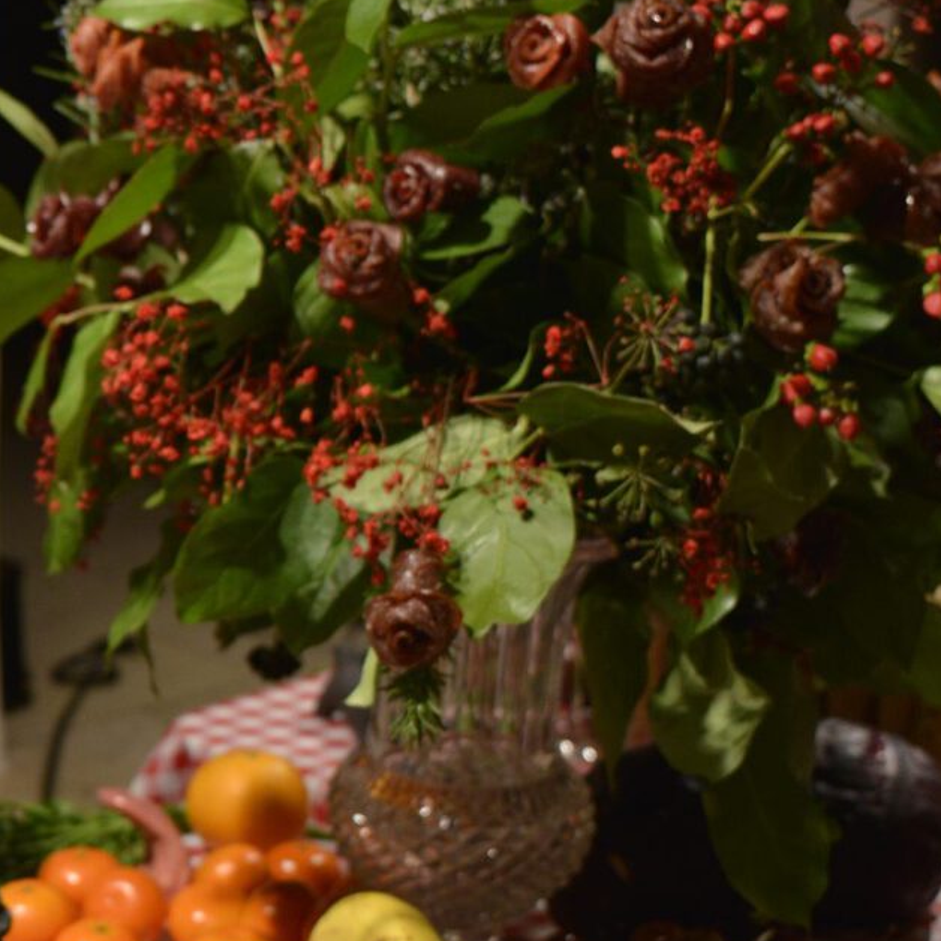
From the cut crystal vase at x=477, y=779 to the floral bouquet at x=546, y=221 it is 34 cm.
A string stretched from the spot at pixel x=486, y=258 to the spot at pixel x=189, y=44 would measure 23 cm.
From where the picture was taken, the floral bouquet is about 176 cm away.
distance from the spot at pixel x=159, y=86 to the spot at pixel x=664, y=907 is roughly 58 cm
The distance from the camera to the cut crystal vase is 189 cm.
The distance between the lens and the spot at pixel x=664, y=907 is 195 cm.
